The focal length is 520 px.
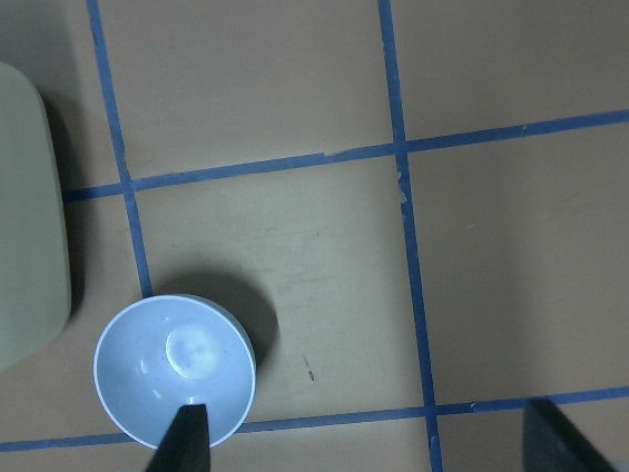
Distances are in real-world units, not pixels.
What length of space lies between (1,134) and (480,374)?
0.435 m

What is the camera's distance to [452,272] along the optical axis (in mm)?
445

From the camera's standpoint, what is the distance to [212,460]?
50.2cm

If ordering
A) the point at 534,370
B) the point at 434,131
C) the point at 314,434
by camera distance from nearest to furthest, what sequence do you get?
the point at 434,131, the point at 534,370, the point at 314,434

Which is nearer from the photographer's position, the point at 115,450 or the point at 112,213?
the point at 112,213

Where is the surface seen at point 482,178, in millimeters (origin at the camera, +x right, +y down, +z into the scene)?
(141, -48, 429)

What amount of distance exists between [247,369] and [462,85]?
0.301m

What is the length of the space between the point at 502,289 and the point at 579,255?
6.9 centimetres

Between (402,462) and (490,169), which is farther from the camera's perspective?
(402,462)

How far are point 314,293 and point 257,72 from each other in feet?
0.643

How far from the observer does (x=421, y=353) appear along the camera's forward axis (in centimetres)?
46.1

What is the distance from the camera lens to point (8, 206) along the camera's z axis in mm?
388

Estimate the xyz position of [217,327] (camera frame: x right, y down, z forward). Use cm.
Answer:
(-8.6, 8.2, 46.4)

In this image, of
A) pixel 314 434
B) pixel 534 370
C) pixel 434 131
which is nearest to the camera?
pixel 434 131

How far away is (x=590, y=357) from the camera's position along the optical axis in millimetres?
447

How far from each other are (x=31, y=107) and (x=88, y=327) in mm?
204

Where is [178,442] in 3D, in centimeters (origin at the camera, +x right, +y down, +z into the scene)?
(-3.2, 4.9, 12.5)

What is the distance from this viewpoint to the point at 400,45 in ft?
1.367

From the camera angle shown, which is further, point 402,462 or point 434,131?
point 402,462

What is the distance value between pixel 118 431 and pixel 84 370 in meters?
0.069

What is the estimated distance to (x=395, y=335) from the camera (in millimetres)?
460

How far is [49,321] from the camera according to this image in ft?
1.439

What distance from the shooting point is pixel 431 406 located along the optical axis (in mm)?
469
